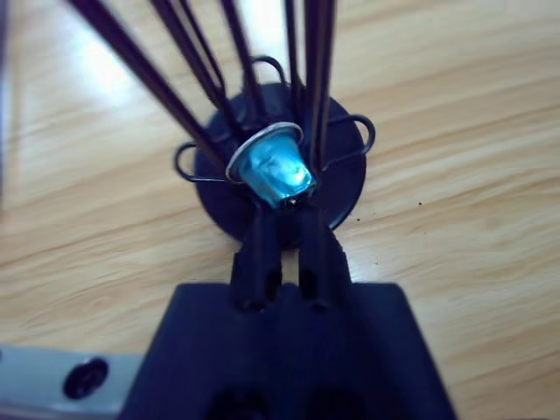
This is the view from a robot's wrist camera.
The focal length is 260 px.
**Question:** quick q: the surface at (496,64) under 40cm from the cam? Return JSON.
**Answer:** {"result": true}

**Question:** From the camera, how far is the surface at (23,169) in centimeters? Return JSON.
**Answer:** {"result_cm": 18.2}

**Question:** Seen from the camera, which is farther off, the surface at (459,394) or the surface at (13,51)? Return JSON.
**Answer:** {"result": "surface at (13,51)"}

